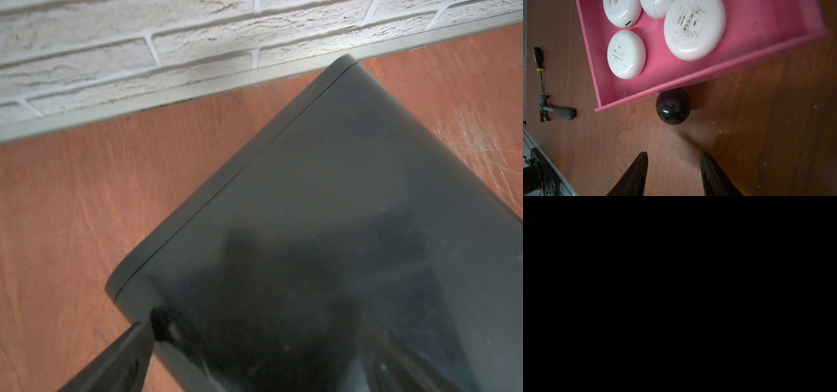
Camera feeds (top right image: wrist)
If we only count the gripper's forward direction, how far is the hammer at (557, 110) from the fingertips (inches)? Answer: About 5.3 inches
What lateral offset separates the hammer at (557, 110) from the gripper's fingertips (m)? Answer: Left 0.258 metres
